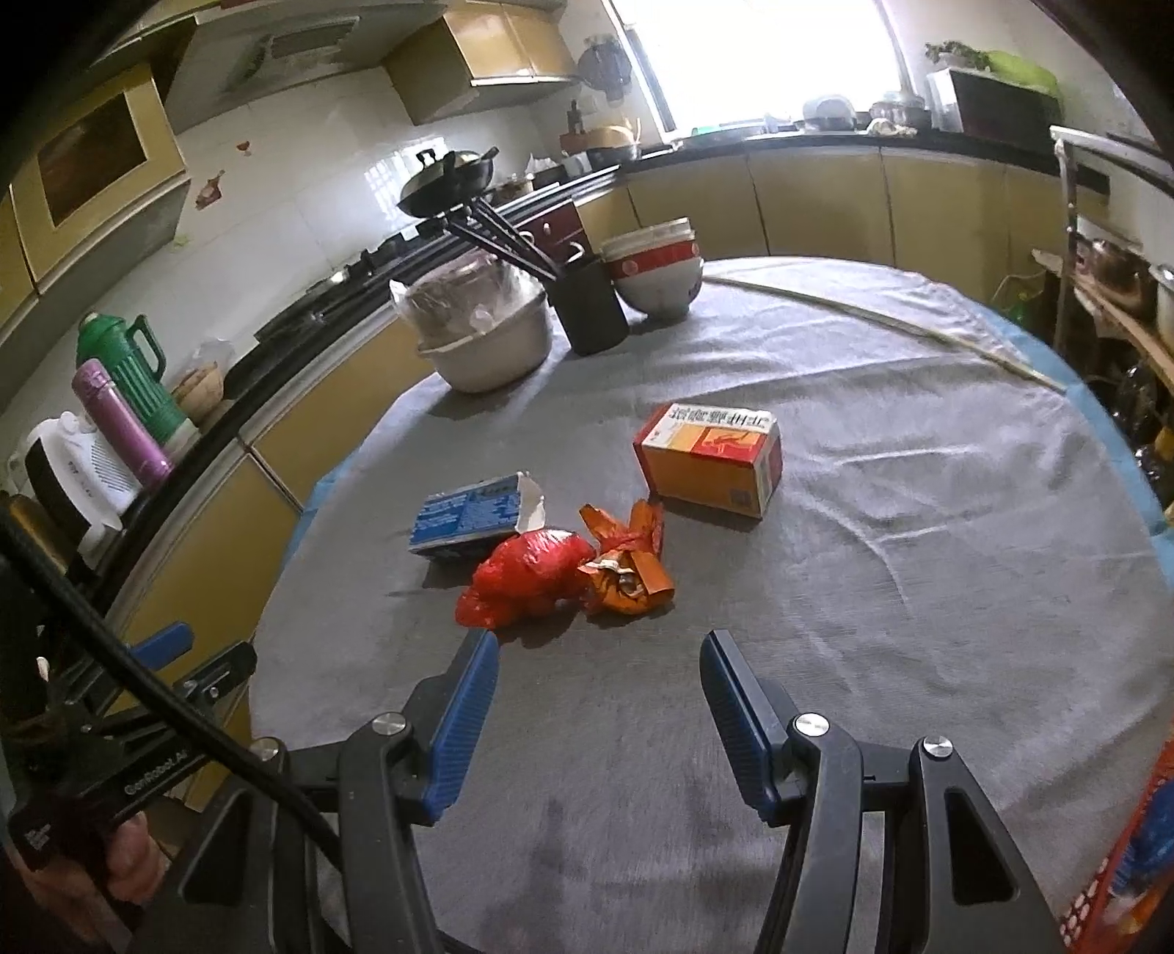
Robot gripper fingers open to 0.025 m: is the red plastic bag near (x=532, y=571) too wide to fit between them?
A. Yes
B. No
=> A
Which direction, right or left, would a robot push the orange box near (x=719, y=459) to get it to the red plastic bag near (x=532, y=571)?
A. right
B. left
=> B
